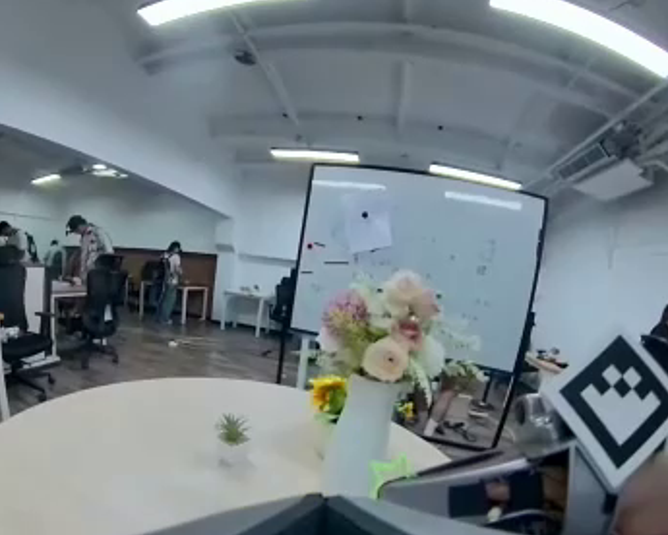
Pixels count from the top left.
**Question:** What's the depth of the surface at (310,225) in this frame? Measure in meters.
**Answer:** 1.52 m

**Question:** For this image, determine the depth of the surface at (564,417). Measure in meters.
**Answer:** 0.12 m

**Question:** Could you check if the surface at (130,353) is closer to the camera than 2 m? True or false?
**Answer:** false

**Question:** Can you measure the surface at (130,353) to the surface at (521,295)? Measure in meters.
**Answer:** 3.43 m

**Question:** what is distance of the surface at (148,144) to the camera
Measure in meters.
**Answer:** 3.12 m

**Question:** Find the distance between the surface at (374,256) and the camera. Measure in meters.
**Answer:** 1.42 m

**Question:** Which object has the greater depth, the surface at (521,295) or the surface at (196,411)?
**Answer:** the surface at (521,295)

**Question:** If you measured straight from the surface at (564,417) to the surface at (196,411) with a ruler, what would you get? Measure in meters.
**Answer:** 0.69 m

